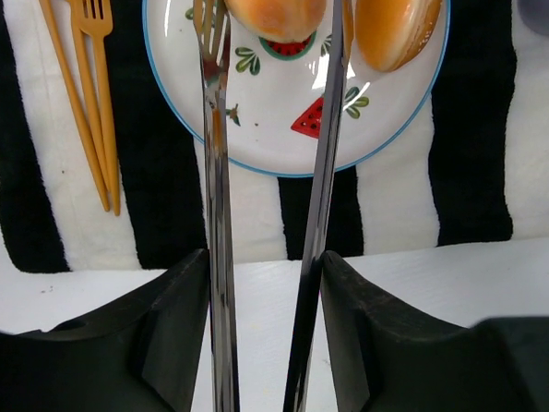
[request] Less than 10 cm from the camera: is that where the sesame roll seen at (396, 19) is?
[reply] no
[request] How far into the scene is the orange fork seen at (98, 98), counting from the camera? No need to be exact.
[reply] It's 26 cm away.
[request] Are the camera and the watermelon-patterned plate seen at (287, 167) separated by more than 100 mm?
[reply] yes
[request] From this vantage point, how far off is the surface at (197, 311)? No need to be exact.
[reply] Roughly 12 cm from the viewpoint.
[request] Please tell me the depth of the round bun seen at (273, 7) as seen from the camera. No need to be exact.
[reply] Its depth is about 21 cm.
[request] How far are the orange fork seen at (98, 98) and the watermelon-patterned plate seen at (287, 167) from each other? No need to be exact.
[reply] I'd say 15 cm.
